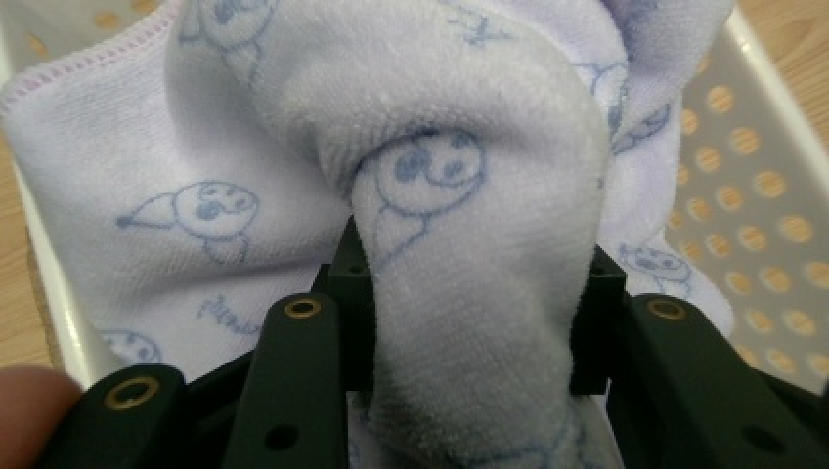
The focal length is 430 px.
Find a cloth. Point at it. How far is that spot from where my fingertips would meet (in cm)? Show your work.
Where the fingertips would meet: pixel (450, 262), depth: about 11.4 cm
Cloth: pixel (458, 120), depth: about 6.4 cm
Ahead = object depth - fingertip depth = 6.4 - 11.4 = -5.0 cm
Right of the fingertips: about -0.3 cm
Down from the fingertips: about -2.5 cm
Distance = sqrt(ahead^2 + right^2 + down^2) = sqrt((-5.0)^2 + (-0.3)^2 + (-2.5)^2) = 5.6 cm
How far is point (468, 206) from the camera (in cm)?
6.5
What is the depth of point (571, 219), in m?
0.07
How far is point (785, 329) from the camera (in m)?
0.14
